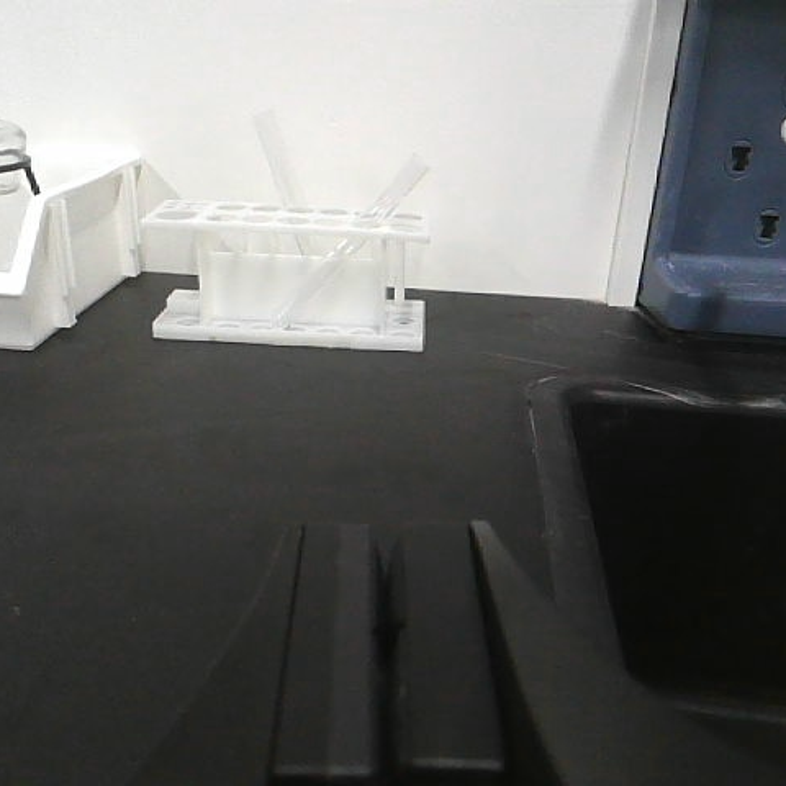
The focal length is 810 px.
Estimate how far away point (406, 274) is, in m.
0.782
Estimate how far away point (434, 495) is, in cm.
45.8
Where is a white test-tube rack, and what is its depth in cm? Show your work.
Pixel: (249, 266)
Edge pixels: (280, 345), (287, 209)
Span in the image = sqrt((287 - 280)^2 + (345 - 209)^2) = 136 px
Physical span ≈ 10.7 cm
Distance = focal length * physical span / span in the image = 810 * 10.7 / 136 = 63.7 cm
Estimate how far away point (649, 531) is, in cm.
61.6
